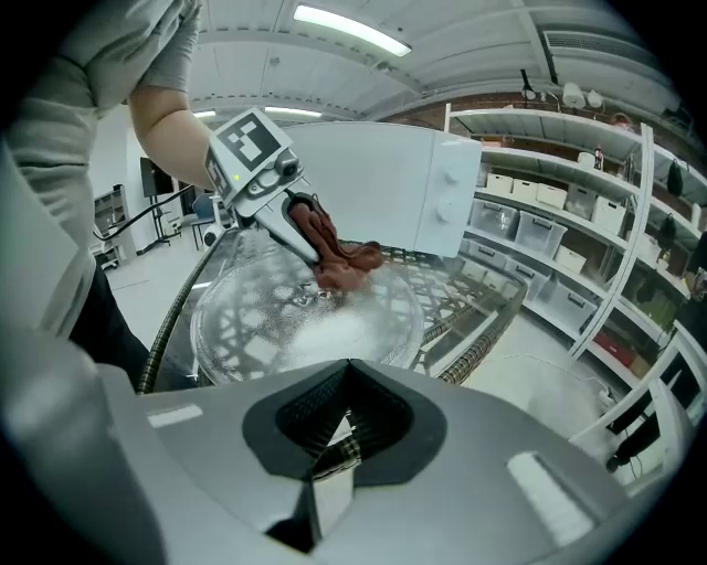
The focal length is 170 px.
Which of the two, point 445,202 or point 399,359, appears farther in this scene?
point 445,202

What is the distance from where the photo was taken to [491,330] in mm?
158

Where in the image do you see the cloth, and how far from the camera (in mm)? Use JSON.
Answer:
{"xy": [348, 264], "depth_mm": 212}

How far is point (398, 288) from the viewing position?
0.227 meters

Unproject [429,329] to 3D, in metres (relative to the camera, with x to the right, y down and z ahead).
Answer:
(0.088, 0.059, 0.175)

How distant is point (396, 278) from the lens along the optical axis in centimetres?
24.2

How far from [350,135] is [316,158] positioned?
0.267 ft

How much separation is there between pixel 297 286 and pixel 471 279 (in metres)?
0.327

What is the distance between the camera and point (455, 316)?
0.198 metres

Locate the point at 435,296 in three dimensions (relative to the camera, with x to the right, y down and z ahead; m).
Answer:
(0.129, 0.029, 0.240)

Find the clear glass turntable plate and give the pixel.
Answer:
(276, 331)

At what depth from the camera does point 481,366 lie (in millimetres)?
141

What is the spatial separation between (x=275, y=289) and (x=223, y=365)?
0.112m

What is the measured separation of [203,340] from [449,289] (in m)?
0.338

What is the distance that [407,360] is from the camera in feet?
0.431

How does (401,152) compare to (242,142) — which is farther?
(401,152)

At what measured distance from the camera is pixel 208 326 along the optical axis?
13.7cm

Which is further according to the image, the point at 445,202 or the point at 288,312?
the point at 445,202

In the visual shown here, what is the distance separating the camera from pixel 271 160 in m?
0.147
